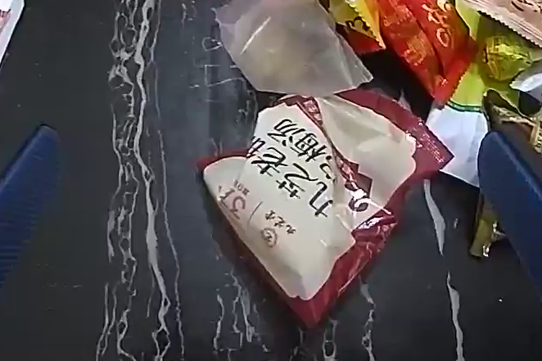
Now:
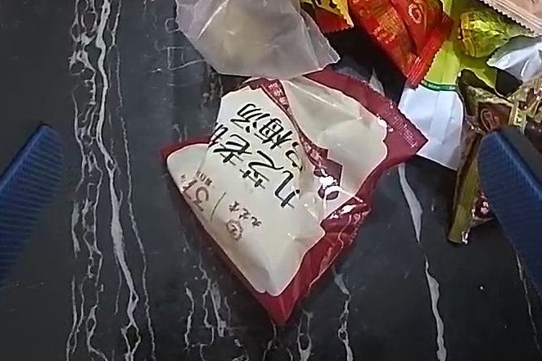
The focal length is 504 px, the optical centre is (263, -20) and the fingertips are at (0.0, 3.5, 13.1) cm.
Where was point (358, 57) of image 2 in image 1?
[388, 78]
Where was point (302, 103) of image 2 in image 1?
[336, 119]
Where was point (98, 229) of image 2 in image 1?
[133, 236]
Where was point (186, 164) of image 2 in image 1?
[223, 175]
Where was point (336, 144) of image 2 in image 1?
[367, 159]
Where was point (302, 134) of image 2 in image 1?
[335, 149]
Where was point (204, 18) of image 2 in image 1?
[245, 37]
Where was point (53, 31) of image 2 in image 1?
[93, 46]
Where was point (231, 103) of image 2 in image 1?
[268, 118]
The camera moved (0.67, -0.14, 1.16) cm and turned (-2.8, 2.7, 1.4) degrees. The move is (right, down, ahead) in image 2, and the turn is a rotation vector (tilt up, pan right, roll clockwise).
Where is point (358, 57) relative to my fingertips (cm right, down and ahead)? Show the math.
Same point in image 1: (388, 78)
Lens distortion: small
Without the rotation = (388, 78) rotated by (2.8, -2.7, -1.4) degrees = (364, 49)
Shift in y = 49 - 57 = -8 px, too small to triangulate
Estimated depth ≈ 26.2 cm
Right of the camera = (x - centre x) · depth / focal length = (358 - 263) · 26.2 / 504 = 4.9 cm
Down from the camera = (y - centre y) · depth / focal length = (57 - (-20)) · 26.2 / 504 = 4.0 cm
Offset = (right, down, depth) - fingertips = (4.9, 4.0, 26.2) - (0.0, 3.5, 13.1) = (4.9, 0.5, 13.1) cm
Between the fingers? no
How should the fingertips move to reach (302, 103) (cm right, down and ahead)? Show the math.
Same point in image 1: (336, 119)
Lens distortion: too large to triangulate
Estimated depth ≈ 20.7 cm
Right of the camera ≈ 1.7 cm
Down from the camera ≈ 5.2 cm
Offset = (right, down, depth) - fingertips = (1.7, 5.2, 20.7) - (0.0, 3.5, 13.1) = (1.7, 1.7, 7.6) cm
Between the fingers? no
